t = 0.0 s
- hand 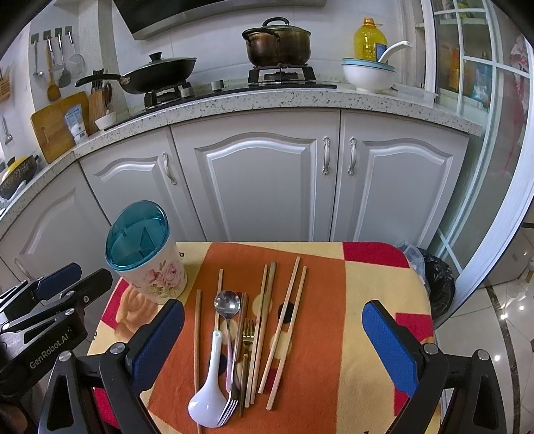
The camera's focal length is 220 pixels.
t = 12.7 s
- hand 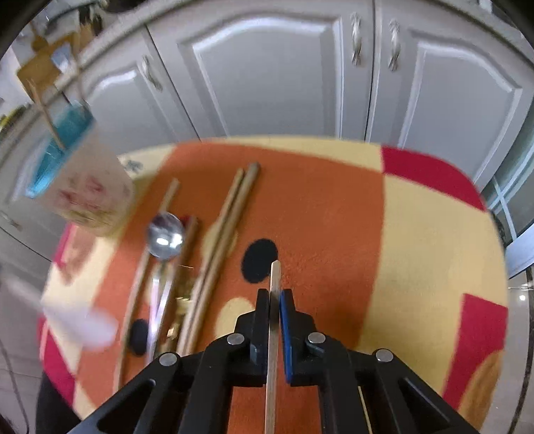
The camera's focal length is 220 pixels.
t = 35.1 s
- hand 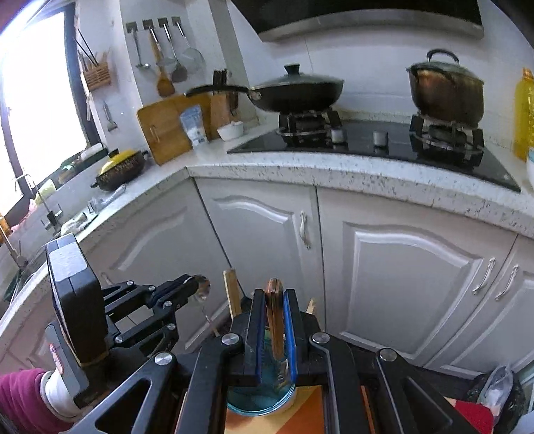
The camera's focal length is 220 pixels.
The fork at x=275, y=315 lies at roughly 116 millimeters from the camera.
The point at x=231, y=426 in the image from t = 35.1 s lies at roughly 233 millimeters from the camera.
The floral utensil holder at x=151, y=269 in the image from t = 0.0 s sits 267 millimeters from the camera.
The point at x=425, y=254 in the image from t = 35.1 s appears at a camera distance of 346 millimeters.
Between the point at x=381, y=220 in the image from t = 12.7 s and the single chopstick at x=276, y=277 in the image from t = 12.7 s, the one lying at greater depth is the point at x=381, y=220 in the image from t = 12.7 s.
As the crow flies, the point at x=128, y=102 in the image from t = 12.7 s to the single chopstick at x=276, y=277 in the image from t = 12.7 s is 645 millimeters.
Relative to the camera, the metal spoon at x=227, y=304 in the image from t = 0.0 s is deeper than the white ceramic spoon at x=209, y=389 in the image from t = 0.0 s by 94 millimeters.
